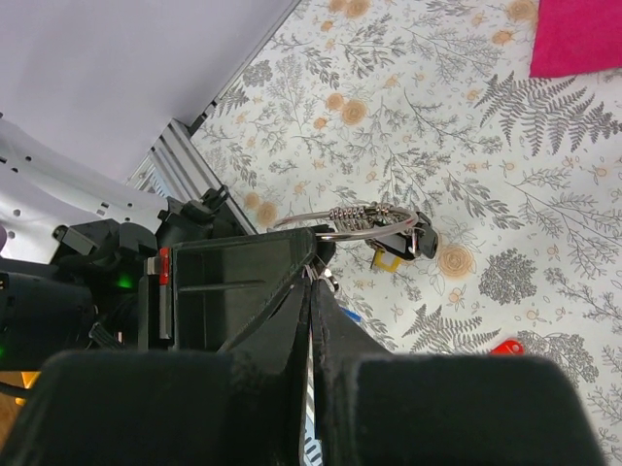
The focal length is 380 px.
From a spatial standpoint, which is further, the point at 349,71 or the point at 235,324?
the point at 349,71

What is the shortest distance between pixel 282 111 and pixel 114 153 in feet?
1.18

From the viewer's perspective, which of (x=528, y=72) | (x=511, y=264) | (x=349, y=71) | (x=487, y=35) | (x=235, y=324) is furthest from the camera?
(x=349, y=71)

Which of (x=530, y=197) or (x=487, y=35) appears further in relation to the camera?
(x=487, y=35)

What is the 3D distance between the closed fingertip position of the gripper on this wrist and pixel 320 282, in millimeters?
15

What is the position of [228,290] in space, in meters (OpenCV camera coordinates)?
(-0.044, 0.028, 0.197)

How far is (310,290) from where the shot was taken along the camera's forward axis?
127 mm

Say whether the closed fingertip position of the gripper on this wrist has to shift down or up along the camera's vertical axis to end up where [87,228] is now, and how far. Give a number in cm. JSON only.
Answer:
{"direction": "up", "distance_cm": 2.6}

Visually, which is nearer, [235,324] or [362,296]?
[235,324]

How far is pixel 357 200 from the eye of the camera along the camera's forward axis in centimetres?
52.9

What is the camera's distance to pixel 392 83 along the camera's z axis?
1.766ft

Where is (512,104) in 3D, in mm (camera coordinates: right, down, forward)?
(239, -160, 454)

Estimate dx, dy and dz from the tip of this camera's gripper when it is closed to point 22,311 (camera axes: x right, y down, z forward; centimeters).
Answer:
(-16.1, 2.2, 5.9)

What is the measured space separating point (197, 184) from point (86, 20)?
0.29 m

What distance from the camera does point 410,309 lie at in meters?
0.47

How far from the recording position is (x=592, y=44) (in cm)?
40.8

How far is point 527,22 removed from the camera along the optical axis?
0.46 m

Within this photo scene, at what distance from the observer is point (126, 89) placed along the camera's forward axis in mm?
665

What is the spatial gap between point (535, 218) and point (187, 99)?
25.34 inches

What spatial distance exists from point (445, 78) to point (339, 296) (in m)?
0.32

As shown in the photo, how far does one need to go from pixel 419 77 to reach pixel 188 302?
460 mm

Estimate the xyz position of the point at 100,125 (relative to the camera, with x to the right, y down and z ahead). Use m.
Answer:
(-0.388, -0.203, 0.684)

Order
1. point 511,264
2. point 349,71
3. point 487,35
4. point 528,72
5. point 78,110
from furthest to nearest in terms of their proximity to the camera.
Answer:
point 78,110, point 349,71, point 487,35, point 528,72, point 511,264

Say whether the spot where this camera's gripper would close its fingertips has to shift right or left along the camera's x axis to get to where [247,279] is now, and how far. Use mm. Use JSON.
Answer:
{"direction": "left", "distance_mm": 33}

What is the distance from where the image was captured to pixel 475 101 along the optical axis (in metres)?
0.48

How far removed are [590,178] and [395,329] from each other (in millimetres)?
272

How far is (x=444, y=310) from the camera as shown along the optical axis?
44.7 centimetres
